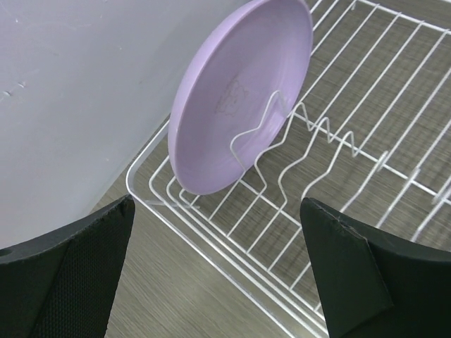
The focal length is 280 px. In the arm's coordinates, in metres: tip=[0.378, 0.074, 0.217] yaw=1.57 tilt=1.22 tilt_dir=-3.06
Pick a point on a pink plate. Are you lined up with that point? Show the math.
Pink plate: pixel (254, 56)
Going straight down, the gripper lands at: (256, 239)
Error right in the picture ≈ 0.018 m
Error up in the picture ≈ 0.147 m
Picture right, in the arm's axes = (cos(yaw), sin(yaw)) = (cos(1.57), sin(1.57)) = (0.001, 1.000)
Picture up, in the arm's axes = (-sin(yaw), cos(yaw)) = (-1.000, 0.001)
Move = error right · picture right + error up · picture up = 0.018 · (0.001, 1.000) + 0.147 · (-1.000, 0.001) = (-0.147, 0.018) m
New position = tip + move = (0.378, 0.074) + (-0.147, 0.018) = (0.231, 0.092) m
Length of the move = √((-0.147)² + 0.018²) = 0.148 m
Lined up (within 0.02 m)? 0.148 ≥ 0.02, so no
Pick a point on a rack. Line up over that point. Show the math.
Rack: pixel (362, 144)
Going straight down, the gripper lands at: (256, 239)
Error right in the picture ≈ 0.133 m
Error up in the picture ≈ 0.106 m
Picture right, in the arm's axes = (cos(yaw), sin(yaw)) = (cos(1.57), sin(1.57)) = (0.001, 1.000)
Picture up, in the arm's axes = (-sin(yaw), cos(yaw)) = (-1.000, 0.001)
Move = error right · picture right + error up · picture up = 0.133 · (0.001, 1.000) + 0.106 · (-1.000, 0.001) = (-0.106, 0.133) m
New position = tip + move = (0.378, 0.074) + (-0.106, 0.133) = (0.272, 0.207) m
Length of the move = √((-0.106)² + 0.133²) = 0.170 m
Lined up before moving (within 0.02 m)? 0.170 ≥ 0.02, so no
